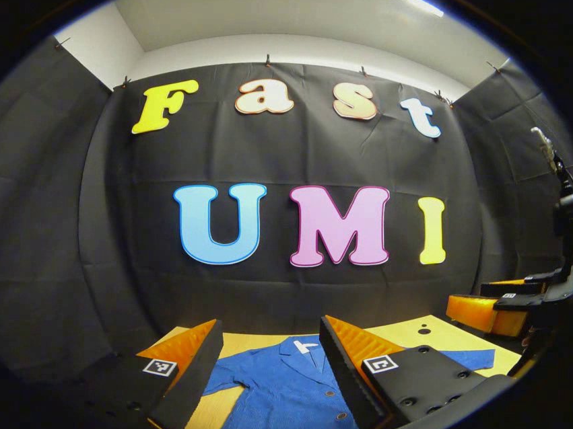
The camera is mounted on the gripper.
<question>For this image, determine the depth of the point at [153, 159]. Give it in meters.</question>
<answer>0.704</answer>
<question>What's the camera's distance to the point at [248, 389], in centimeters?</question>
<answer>32.9</answer>
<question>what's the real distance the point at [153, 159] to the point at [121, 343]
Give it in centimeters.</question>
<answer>87.6</answer>
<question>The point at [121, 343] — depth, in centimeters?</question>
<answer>51.3</answer>
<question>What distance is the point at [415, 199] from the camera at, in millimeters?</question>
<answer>699</answer>
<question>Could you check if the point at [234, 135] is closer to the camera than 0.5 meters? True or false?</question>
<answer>false</answer>
